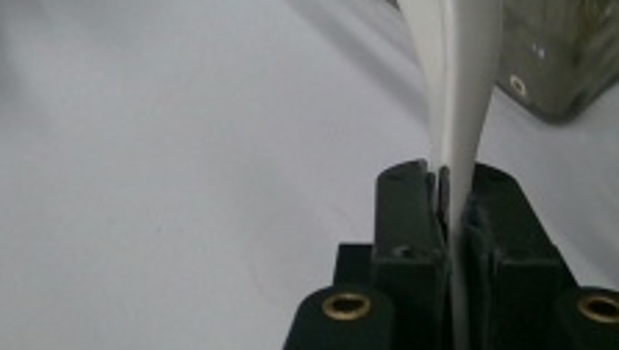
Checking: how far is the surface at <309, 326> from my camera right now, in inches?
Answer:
2.6 in
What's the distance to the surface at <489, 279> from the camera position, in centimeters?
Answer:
7.4 cm
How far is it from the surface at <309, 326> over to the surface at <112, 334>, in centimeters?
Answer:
17.3 cm
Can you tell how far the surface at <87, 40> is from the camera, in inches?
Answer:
12.1 in
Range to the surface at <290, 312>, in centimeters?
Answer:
20.4 cm
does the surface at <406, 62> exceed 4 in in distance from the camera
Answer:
yes
